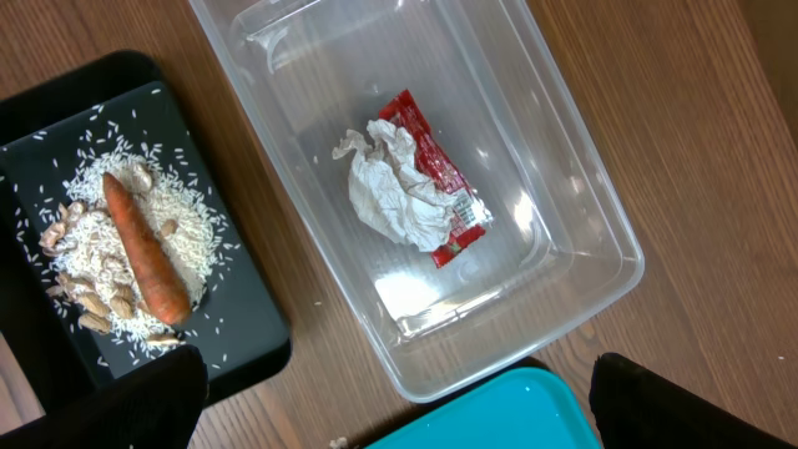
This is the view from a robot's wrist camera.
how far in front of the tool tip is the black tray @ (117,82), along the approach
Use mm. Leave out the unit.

267

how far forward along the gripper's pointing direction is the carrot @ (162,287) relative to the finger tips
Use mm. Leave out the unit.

190

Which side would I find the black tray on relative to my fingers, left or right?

left

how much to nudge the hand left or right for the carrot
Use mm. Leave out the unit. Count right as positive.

-186

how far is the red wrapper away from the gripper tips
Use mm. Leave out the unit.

240

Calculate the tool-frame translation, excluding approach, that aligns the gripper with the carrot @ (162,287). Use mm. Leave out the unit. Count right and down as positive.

(-186, 110)

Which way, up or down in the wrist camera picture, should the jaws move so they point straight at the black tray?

up

